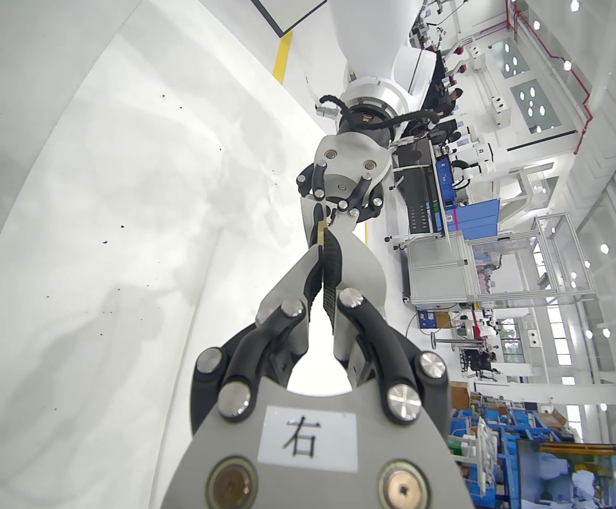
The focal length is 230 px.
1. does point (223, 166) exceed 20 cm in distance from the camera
yes
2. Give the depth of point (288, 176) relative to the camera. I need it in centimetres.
42
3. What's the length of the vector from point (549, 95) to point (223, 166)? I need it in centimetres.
765
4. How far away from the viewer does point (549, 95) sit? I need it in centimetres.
461
